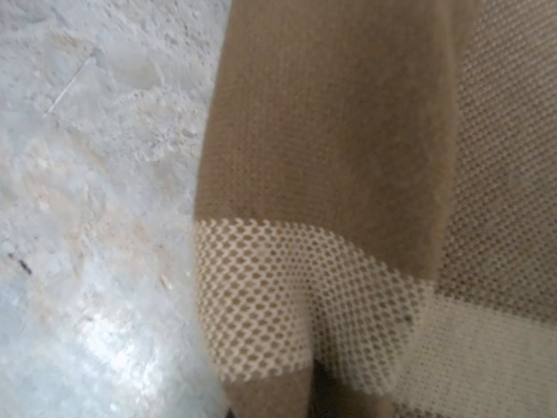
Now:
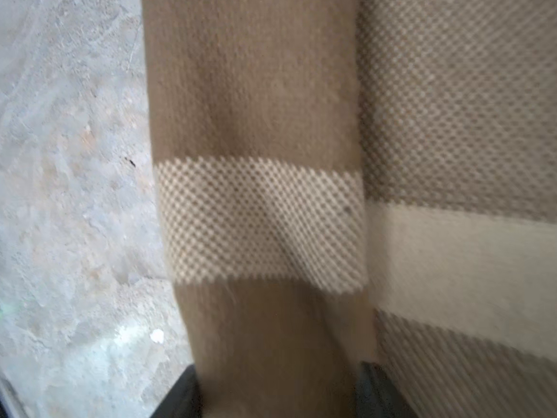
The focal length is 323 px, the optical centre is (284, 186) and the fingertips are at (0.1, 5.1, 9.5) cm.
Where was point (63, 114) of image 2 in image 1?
out of view
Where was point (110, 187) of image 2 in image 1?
out of view
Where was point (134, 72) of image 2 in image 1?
[62, 122]
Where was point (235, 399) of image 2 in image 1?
out of view
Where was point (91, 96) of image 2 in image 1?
out of view
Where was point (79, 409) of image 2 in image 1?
out of view
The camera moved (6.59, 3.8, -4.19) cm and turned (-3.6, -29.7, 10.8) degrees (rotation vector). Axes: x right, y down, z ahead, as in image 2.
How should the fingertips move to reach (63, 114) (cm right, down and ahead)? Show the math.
In image 1: out of view, so can't triangulate
Depth by eye: about 20.5 cm
Right of the camera: about -14.0 cm
Down from the camera: about -4.3 cm
From the fingertips = (right, down, depth) - fingertips = (-14.0, -4.3, 20.5) - (0.1, 5.1, 9.5) = (-14.1, -9.4, 11.0) cm
Between the fingers? no
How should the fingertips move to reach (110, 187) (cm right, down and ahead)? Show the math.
In image 1: out of view, so can't triangulate
Depth by eye: about 18.3 cm
Right of the camera = (x - centre x) * depth / focal length = (110 - 284) * 18.3 / 323 = -9.9 cm
Down from the camera = (y - centre y) * depth / focal length = (187 - 186) * 18.3 / 323 = 0.1 cm
From the fingertips = (right, down, depth) - fingertips = (-9.9, 0.1, 18.3) - (0.1, 5.1, 9.5) = (-10.0, -5.0, 8.8) cm
Between the fingers? no
